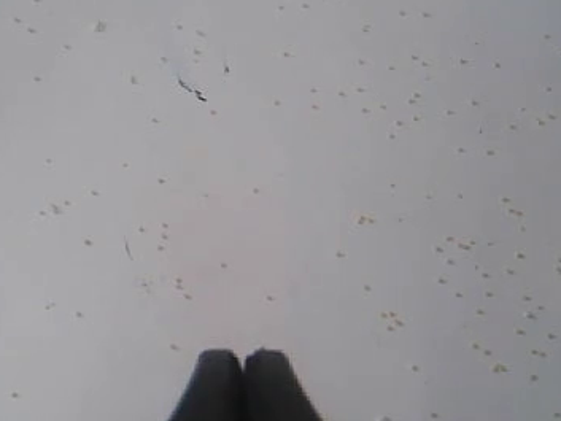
Looking through the camera, the spot at column 324, row 19 is about 32.6 cm away.
From the viewpoint of this photo, the spot at column 183, row 97 is 31.5 cm away.
The spot at column 318, row 343 lies at a distance from the spot at column 183, row 97 of about 11.2 cm.
The spot at column 102, row 415 lies at roughly 28.2 cm from the camera.
A string stretched from the spot at column 102, row 415 to the spot at column 371, row 65 would measure 17.2 cm.
The distance between the lens and the spot at column 143, row 21 is 32.3 cm.
